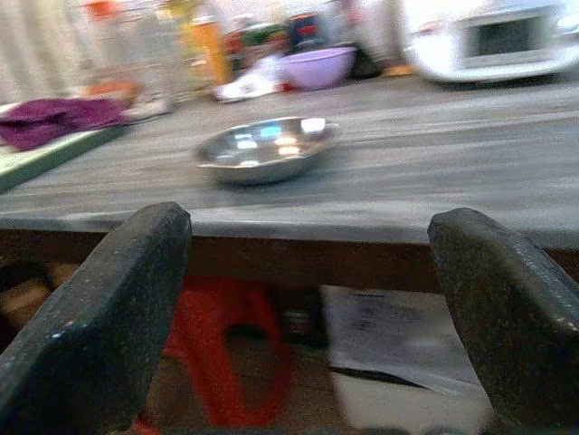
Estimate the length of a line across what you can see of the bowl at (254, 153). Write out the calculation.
Real span ≈ 13.4 cm
Endpoints: (197, 164), (331, 139)
Apparent span = sqrt((331 - 197)^2 + (164 - 139)^2) = 136 px
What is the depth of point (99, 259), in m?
0.07
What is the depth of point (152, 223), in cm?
8.2
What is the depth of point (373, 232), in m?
0.27
